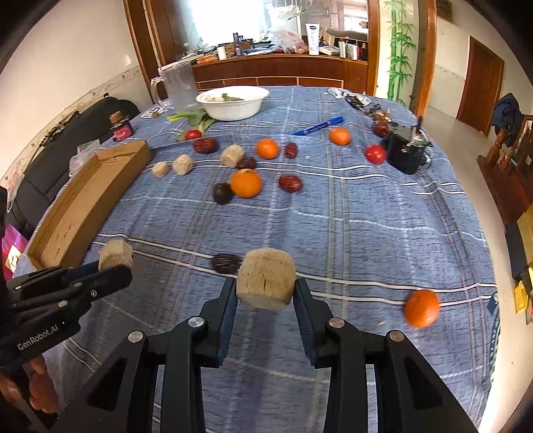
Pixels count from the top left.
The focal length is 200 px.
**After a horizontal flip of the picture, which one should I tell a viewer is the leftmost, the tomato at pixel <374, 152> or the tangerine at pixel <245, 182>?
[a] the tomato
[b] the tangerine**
a

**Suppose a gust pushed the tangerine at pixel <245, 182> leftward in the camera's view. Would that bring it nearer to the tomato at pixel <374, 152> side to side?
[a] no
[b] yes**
a

